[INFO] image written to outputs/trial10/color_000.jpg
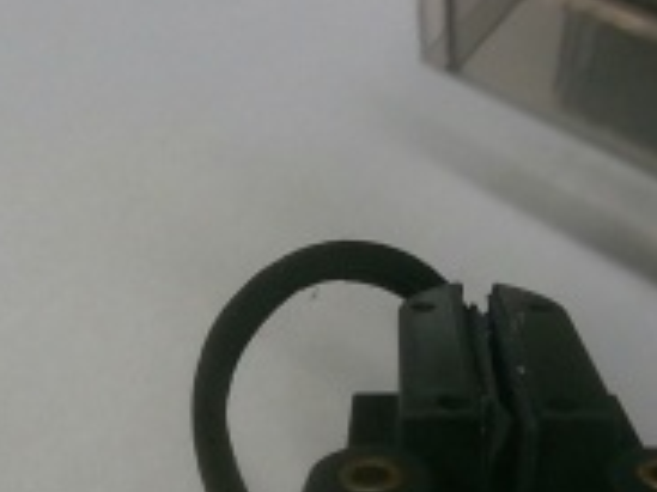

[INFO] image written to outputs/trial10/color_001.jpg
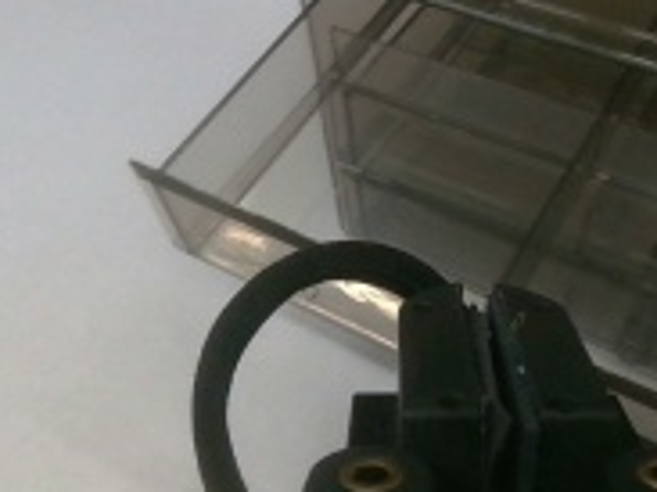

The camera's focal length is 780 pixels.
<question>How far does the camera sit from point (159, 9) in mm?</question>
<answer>372 millimeters</answer>
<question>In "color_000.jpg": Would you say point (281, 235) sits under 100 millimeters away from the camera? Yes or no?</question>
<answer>No</answer>
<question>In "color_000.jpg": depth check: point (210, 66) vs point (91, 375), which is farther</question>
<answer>Point (210, 66)</answer>
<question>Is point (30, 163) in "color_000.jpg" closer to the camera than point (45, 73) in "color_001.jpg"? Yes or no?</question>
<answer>Yes</answer>
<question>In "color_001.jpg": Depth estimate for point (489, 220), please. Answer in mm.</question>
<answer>220 millimeters</answer>
